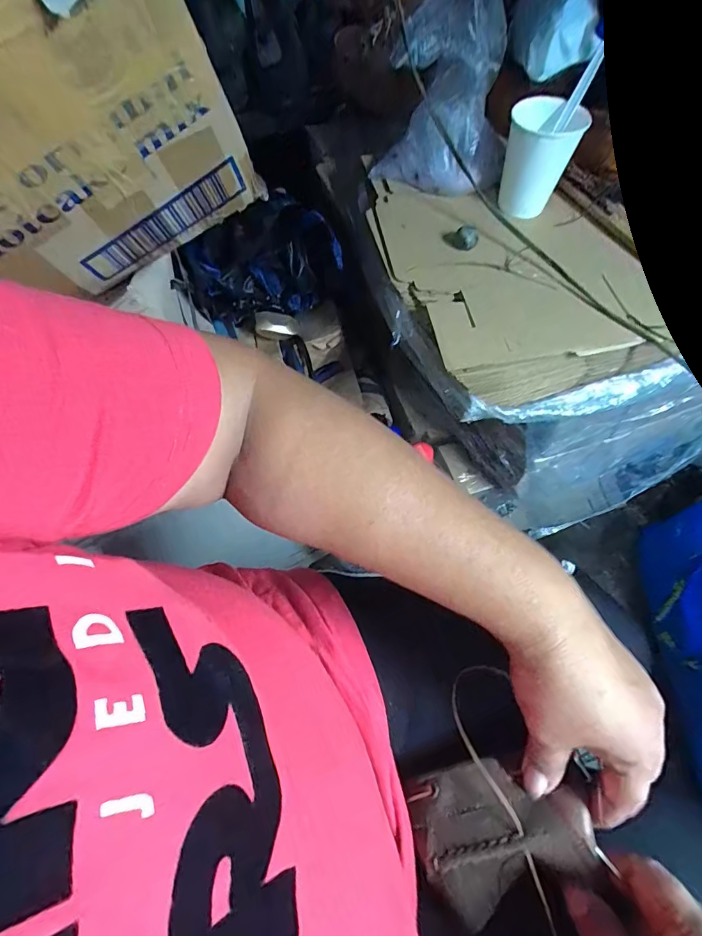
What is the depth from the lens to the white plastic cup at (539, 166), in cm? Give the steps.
Edge pixels: (564, 99), (501, 211)
Actual span across the view ≈ 13.4 cm
Span in pixels = sqrt((564 - 501)^2 + (211 - 99)^2) = 129 px
Focal length ≈ 440 px
Distance from the camera = focal length * actual span / span in pixels = 440 * 13.4 / 129 = 45.7 cm
